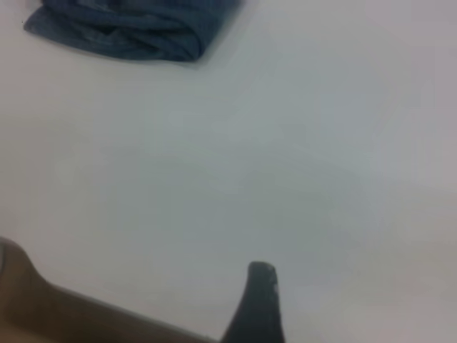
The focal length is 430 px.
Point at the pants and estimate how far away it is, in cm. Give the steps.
Pixel: (129, 29)
Edges: (26, 31), (218, 31)
Apparent size = 218 - 26 = 192 px
Physical size ≈ 24.0 cm
Depth = focal length * physical size / apparent size = 430 * 24.0 / 192 = 53.8 cm
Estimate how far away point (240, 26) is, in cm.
55.3
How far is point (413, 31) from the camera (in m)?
0.55
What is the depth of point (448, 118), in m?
0.48
